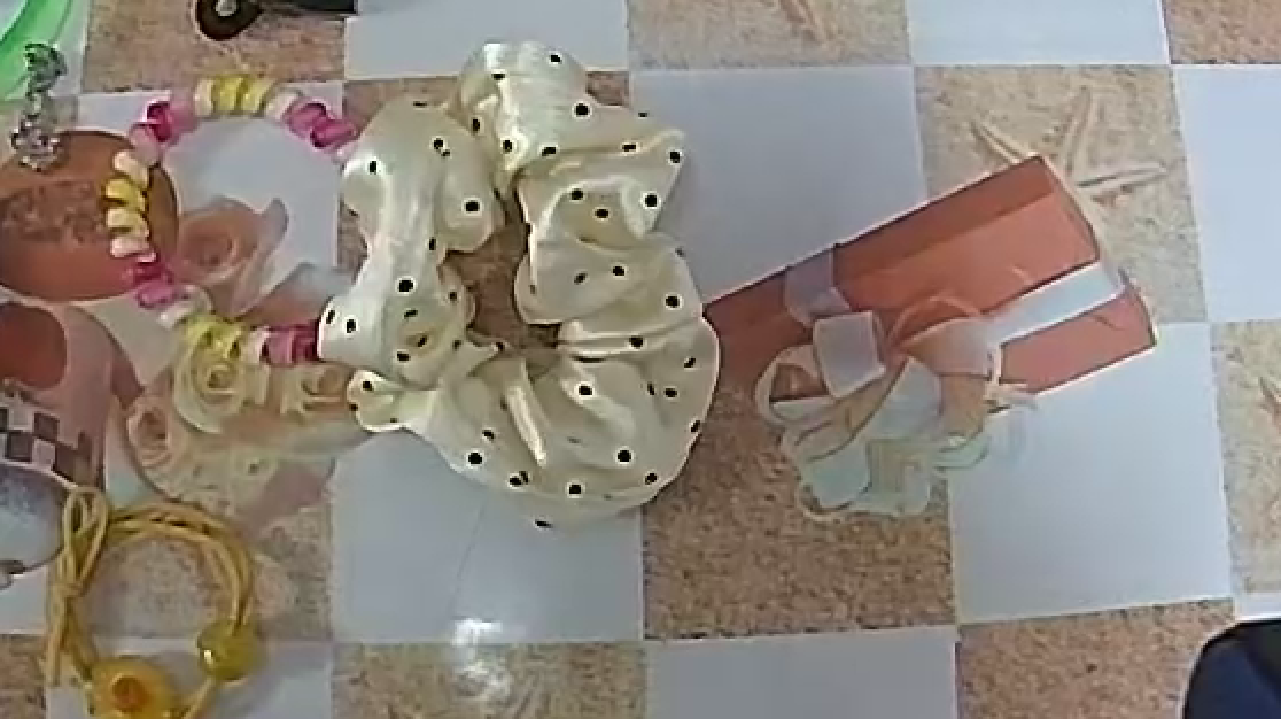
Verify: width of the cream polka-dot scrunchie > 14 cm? No.
